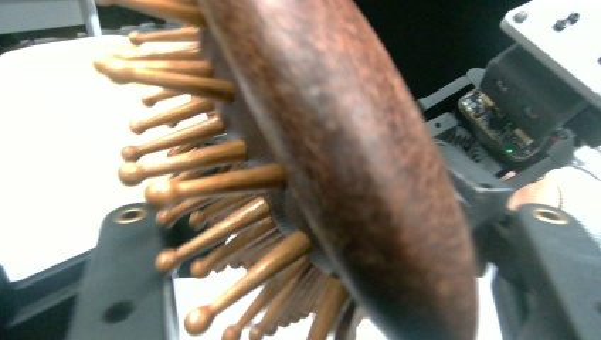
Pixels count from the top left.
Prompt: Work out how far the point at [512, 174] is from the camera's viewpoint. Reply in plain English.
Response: The distance between the lens and the point at [512, 174] is 16.2 cm.

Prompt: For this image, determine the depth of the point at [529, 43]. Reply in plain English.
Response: Relative to the camera, the point at [529, 43] sits at a depth of 13.2 cm.

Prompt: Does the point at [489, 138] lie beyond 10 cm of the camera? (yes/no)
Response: yes

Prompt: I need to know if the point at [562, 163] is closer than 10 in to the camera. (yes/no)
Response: yes

